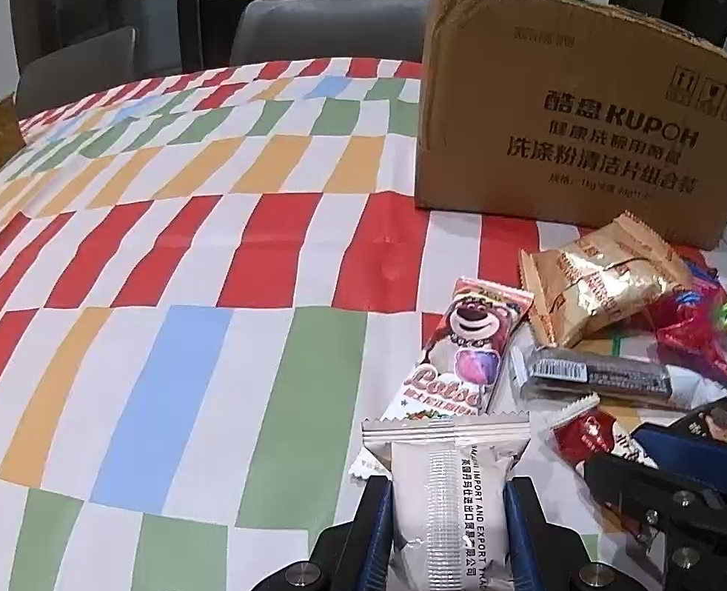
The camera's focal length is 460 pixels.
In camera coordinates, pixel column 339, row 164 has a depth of 34.9 centimetres.
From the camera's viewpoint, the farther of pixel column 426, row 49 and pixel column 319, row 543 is pixel column 426, row 49.
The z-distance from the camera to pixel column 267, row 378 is 19.5 centimetres.
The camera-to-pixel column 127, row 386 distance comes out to 19.5 centimetres.
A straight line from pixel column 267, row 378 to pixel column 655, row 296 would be 18.2 centimetres long.
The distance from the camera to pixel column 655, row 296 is 18.1 centimetres.
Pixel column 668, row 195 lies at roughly 25.1 centimetres from the camera.
